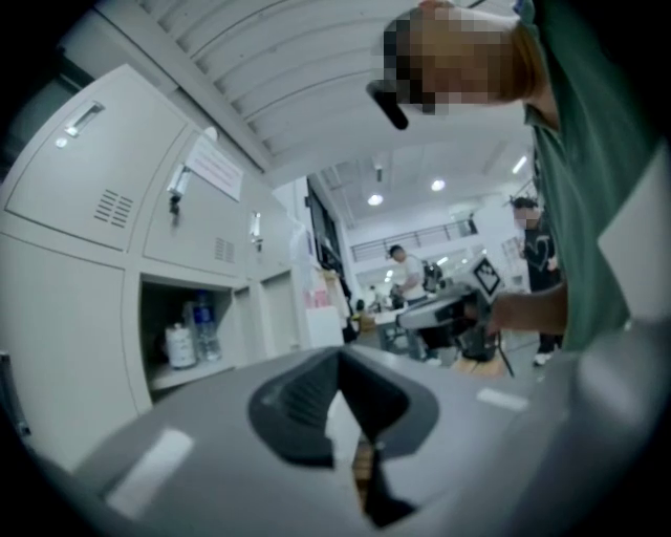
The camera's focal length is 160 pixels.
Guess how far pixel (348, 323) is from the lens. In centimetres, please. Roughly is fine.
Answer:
It's roughly 206 cm from the lens.
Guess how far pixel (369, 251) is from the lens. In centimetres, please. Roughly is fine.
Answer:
It's roughly 694 cm from the lens.
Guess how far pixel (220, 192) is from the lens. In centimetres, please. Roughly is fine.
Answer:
It's roughly 40 cm from the lens.
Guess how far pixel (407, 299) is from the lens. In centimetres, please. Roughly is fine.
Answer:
It's roughly 196 cm from the lens.
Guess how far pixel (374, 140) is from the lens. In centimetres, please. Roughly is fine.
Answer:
It's roughly 119 cm from the lens.
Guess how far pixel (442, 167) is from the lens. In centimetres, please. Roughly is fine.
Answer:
It's roughly 479 cm from the lens.
